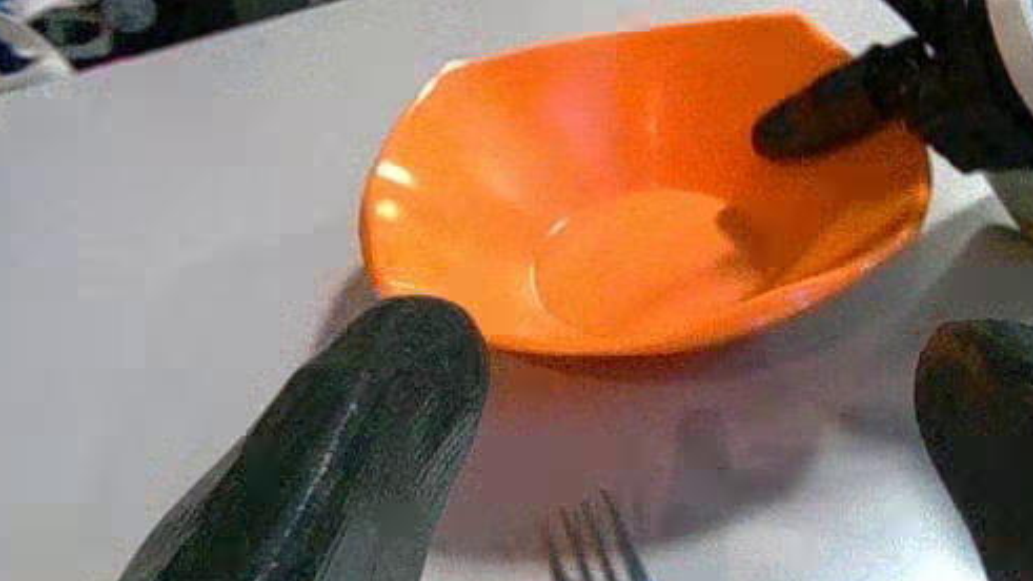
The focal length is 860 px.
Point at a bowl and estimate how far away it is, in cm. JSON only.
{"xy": [571, 188], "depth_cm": 35.9}
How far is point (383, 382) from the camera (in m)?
0.076
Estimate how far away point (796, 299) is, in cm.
24.1
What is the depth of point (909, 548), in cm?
23.1
